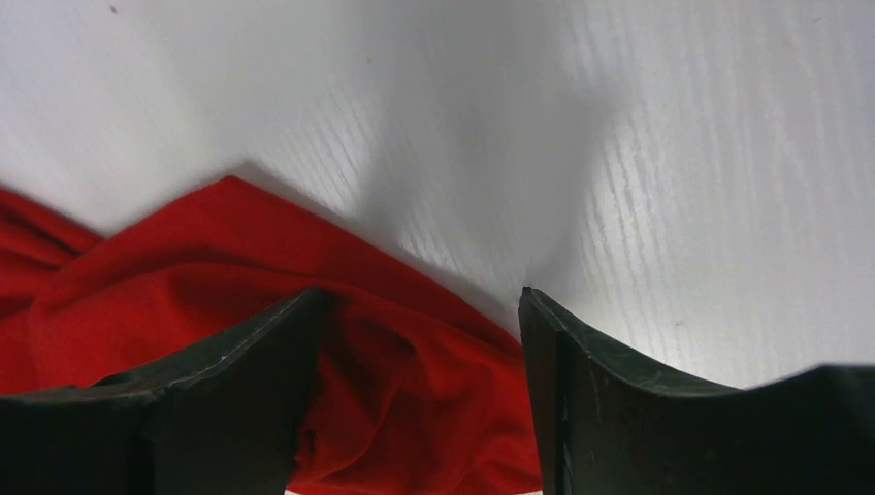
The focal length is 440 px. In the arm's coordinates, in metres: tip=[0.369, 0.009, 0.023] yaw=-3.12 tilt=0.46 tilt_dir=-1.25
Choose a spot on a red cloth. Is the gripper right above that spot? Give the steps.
Red cloth: pixel (417, 428)
Where the gripper would land: (417, 293)
Gap right in the image ≈ 0.000 m
Gap up in the image ≈ -0.051 m
Image right, in the arm's axes = (cos(yaw), sin(yaw)) = (cos(-3.12), sin(-3.12)) = (-1.000, -0.022)
Image up, in the arm's axes = (-sin(yaw), cos(yaw)) = (0.022, -1.000)
Move = gap right × image right + gap up × image up = 0.000 × (-1.000, -0.022) + (-0.051) × (0.022, -1.000) = (-0.001, 0.051) m
Goal = tip + move = (0.369, 0.009) + (-0.001, 0.051) = (0.368, 0.060) m
Distance to move = √((-0.001)² + 0.051²) = 0.051 m
Lined up (within 0.02 m)? 0.051 ≥ 0.02, so no
